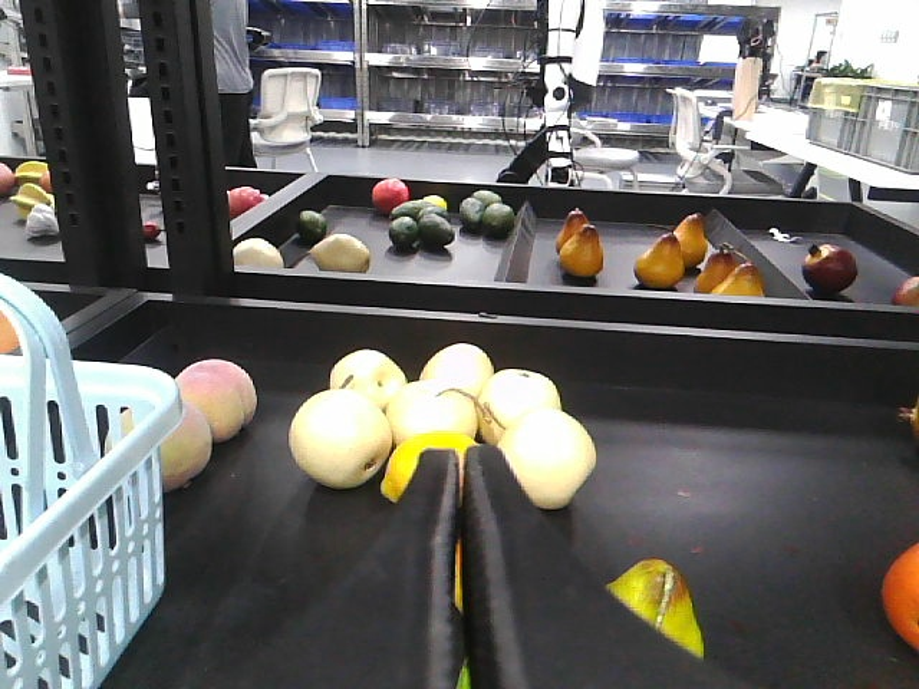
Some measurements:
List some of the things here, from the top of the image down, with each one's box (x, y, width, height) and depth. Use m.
1. red apple: [372, 178, 39, 37]; 1.493 m
2. green yellow pear: [673, 212, 36, 56]; 1.211 m
3. green yellow pear: [633, 233, 52, 56]; 1.116 m
4. red apple: [803, 244, 54, 50]; 1.104 m
5. green yellow pear: [711, 263, 54, 34]; 0.965 m
6. white plastic basket: [0, 274, 182, 415]; 0.363 m
7. red apple: [892, 276, 27, 31]; 0.988 m
8. pale yellow round fruit: [419, 343, 75, 53]; 0.694 m
9. pale yellow round fruit: [329, 349, 77, 60]; 0.674 m
10. peach: [175, 359, 82, 83]; 0.649 m
11. pale yellow round fruit: [478, 369, 83, 76]; 0.643 m
12. pale yellow round fruit: [386, 380, 91, 64]; 0.617 m
13. pale yellow round fruit: [289, 389, 103, 99]; 0.572 m
14. pale yellow round fruit: [497, 409, 99, 101]; 0.560 m
15. orange fruit: [882, 543, 37, 107]; 0.454 m
16. green yellow pear: [607, 558, 97, 99]; 0.394 m

